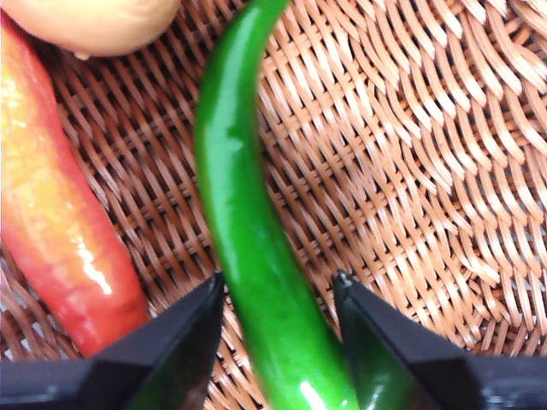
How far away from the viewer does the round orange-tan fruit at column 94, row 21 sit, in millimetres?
Roughly 103 mm from the viewpoint.
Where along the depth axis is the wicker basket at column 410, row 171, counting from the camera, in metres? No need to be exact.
Roughly 0.15 m.
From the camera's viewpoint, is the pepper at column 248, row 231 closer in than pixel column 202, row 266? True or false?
True
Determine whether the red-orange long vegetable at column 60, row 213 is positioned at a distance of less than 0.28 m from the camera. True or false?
True
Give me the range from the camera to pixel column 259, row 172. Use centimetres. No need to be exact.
It's about 13 cm away.
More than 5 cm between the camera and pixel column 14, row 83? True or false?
True
